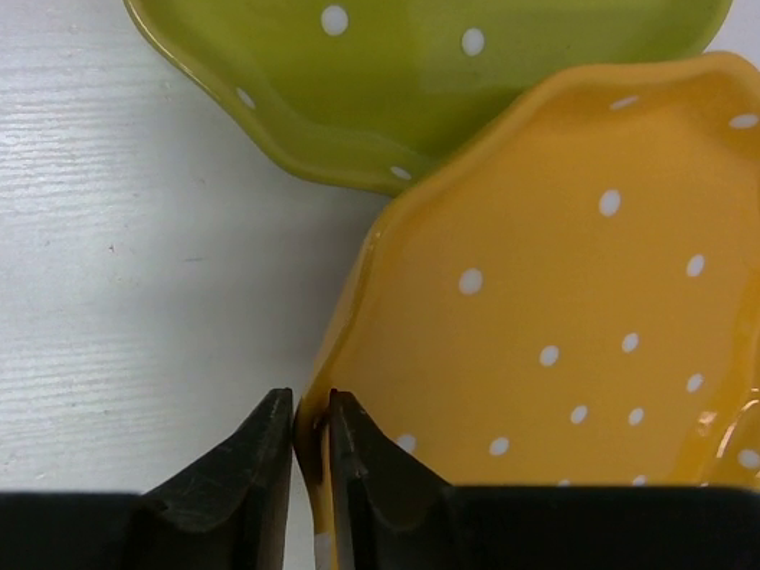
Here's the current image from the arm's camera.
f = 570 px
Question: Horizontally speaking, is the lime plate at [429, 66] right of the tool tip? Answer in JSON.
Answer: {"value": true}

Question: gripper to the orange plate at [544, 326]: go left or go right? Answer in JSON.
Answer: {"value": "right"}

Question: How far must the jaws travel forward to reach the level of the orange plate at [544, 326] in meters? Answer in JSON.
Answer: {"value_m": 0.029}

